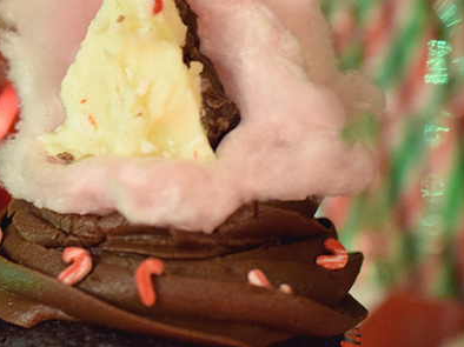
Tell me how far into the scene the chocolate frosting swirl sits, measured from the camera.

Around 219 mm.

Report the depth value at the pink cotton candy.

The camera is 226 mm from the pink cotton candy.

